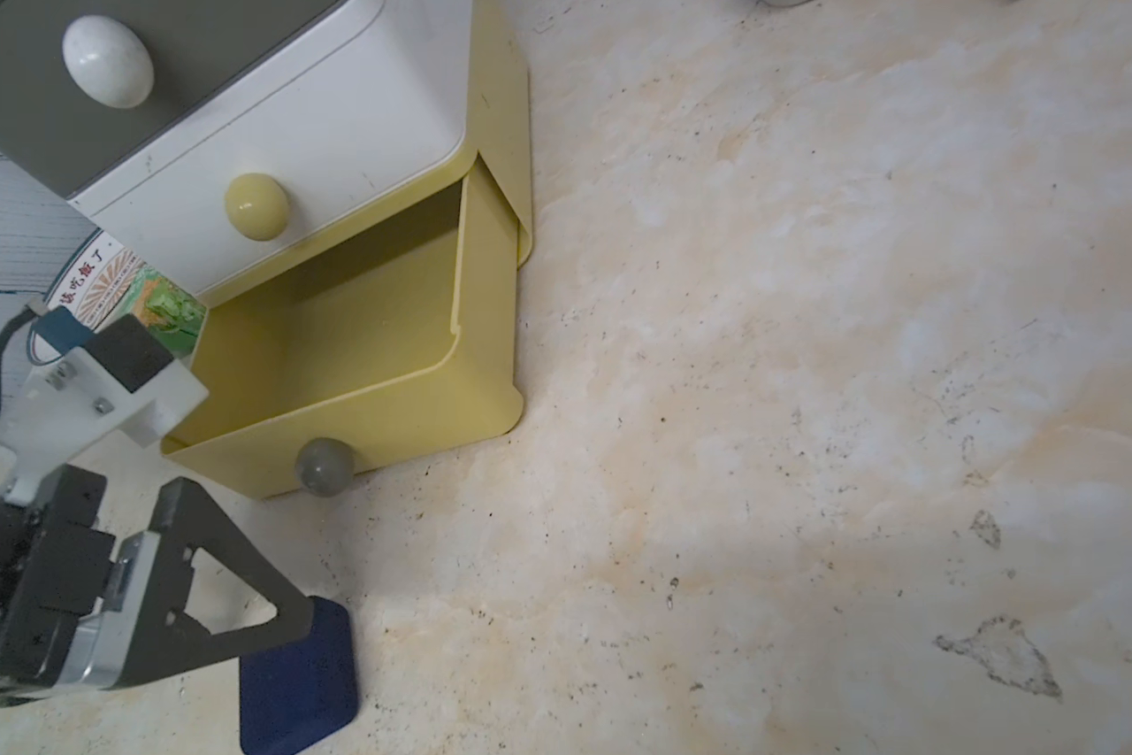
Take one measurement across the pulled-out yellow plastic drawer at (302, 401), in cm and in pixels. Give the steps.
Actual span ≈ 20.1 cm
Opposite edges: (187, 466), (516, 282)
Span in pixels = sqrt((516 - 187)^2 + (466 - 282)^2) = 377 px
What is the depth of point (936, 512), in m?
0.20
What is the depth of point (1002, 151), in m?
0.24
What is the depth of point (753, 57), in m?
0.32
